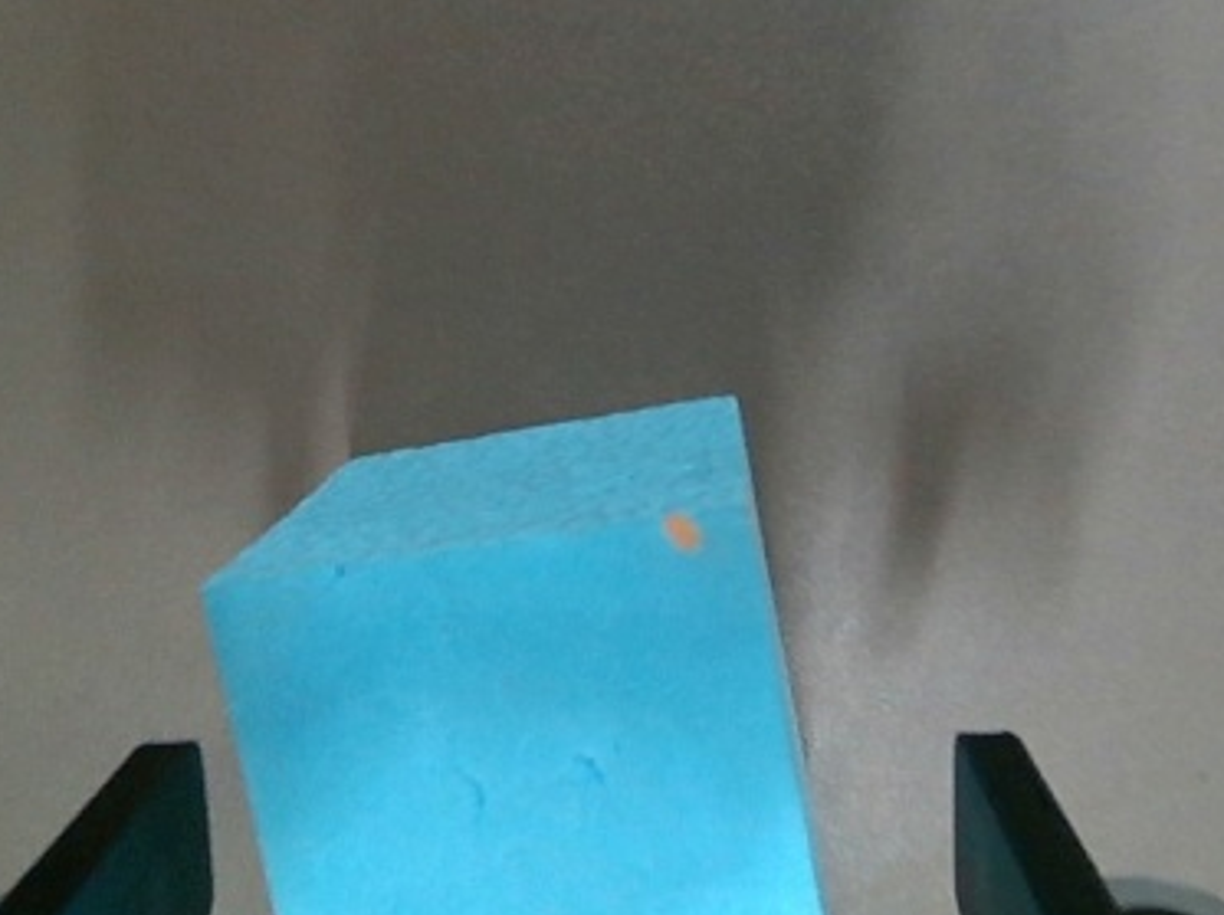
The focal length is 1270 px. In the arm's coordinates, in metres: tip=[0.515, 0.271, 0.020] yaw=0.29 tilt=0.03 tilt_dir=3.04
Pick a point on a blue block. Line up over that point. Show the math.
Blue block: at (510, 693)
Spot straight below the gripper: (583, 752)
Error right in the picture ≈ -0.005 m
Error up in the picture ≈ 0.022 m
Picture right, in the arm's axes = (cos(yaw), sin(yaw)) = (cos(0.29), sin(0.29)) = (0.958, 0.286)
Picture up, in the arm's axes = (-sin(yaw), cos(yaw)) = (-0.286, 0.958)
Move = error right × picture right + error up × picture up = -0.005 × (0.958, 0.286) + 0.022 × (-0.286, 0.958) = (-0.011, 0.020) m
Target = tip + move = (0.515, 0.271) + (-0.011, 0.020) = (0.504, 0.291) m
Distance to move = √((-0.011)² + 0.020²) = 0.023 m
Already lined up (within 0.02 m)? 0.023 ≥ 0.02, so no
